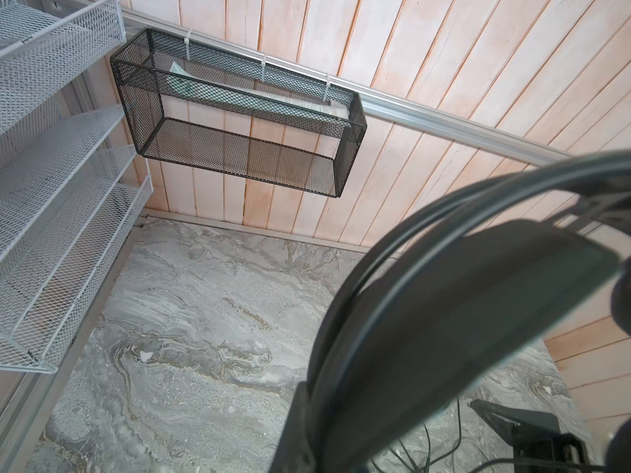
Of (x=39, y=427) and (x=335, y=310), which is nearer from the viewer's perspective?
(x=335, y=310)

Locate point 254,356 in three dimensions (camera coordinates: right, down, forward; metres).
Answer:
(-0.122, 0.223, 0.524)

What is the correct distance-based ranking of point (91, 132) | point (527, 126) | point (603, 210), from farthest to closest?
point (527, 126) → point (91, 132) → point (603, 210)

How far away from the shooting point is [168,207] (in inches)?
27.01

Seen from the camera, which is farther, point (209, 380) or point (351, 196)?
point (351, 196)

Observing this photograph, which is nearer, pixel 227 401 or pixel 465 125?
pixel 227 401

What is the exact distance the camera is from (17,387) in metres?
0.44

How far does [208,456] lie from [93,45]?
0.55 meters

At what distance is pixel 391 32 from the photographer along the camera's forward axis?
1.431 feet

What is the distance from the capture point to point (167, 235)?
2.072ft

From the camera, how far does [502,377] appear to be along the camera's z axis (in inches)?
25.31

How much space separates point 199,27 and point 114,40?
5.46 inches

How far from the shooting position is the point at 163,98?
1.617 ft

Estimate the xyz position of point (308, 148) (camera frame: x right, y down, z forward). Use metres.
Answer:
(-0.016, -0.177, 0.583)

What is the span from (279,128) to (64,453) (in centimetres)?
60.3

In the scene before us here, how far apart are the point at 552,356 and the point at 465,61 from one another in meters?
0.81

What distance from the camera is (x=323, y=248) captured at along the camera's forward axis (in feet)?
2.40

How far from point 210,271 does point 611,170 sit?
631 mm

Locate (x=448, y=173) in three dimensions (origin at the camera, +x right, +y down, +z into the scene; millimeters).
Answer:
(317, -139, 636)

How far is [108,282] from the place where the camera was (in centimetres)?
53.9

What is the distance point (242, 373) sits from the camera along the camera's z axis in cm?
49.9

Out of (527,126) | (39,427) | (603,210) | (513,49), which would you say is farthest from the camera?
(527,126)

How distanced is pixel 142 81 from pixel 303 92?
8.93 inches
